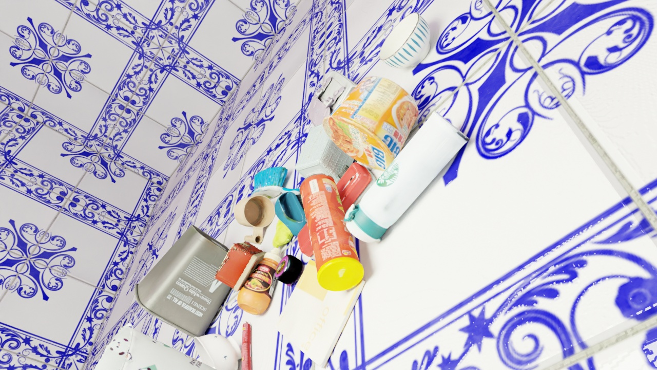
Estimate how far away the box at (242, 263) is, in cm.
104.2
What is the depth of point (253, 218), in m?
1.201
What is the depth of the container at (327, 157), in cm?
97.7
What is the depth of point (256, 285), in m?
0.965
